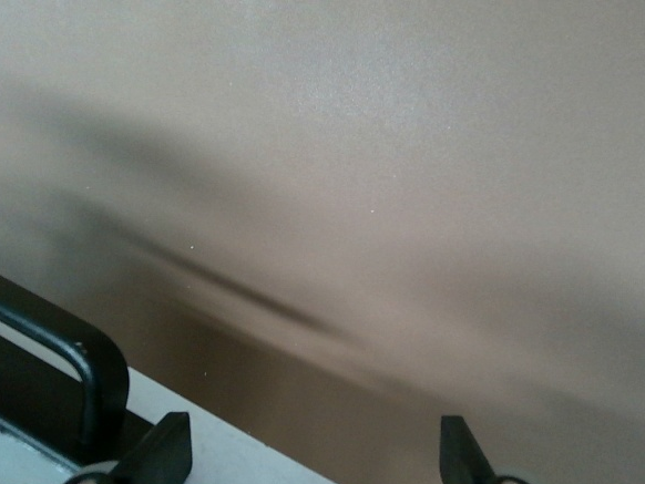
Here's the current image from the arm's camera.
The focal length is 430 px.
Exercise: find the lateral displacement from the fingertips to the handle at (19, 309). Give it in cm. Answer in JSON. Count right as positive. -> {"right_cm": -10.0}
